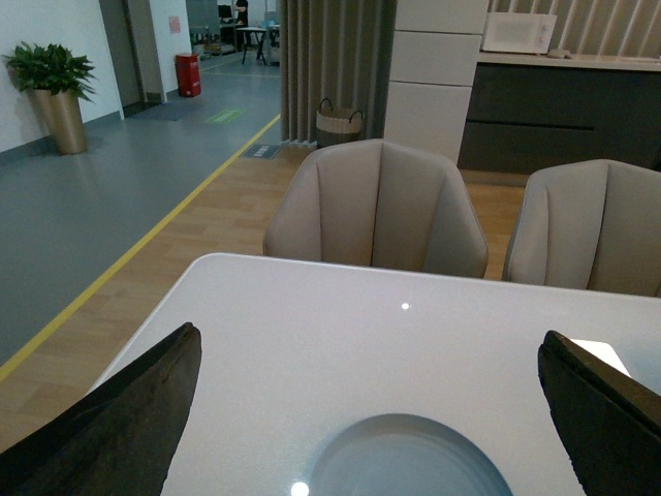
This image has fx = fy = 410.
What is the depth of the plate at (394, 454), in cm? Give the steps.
Real size ≈ 17.7 cm
Opposite edges: (321, 454), (484, 454)
Size in the image = 484 - 321 = 163 px
Depth = focal length × real size / size in the image = 410 × 17.7 / 163 = 44.5 cm
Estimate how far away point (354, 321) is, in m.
0.673
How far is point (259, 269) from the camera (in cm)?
81.4
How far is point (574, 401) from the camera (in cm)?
8.5
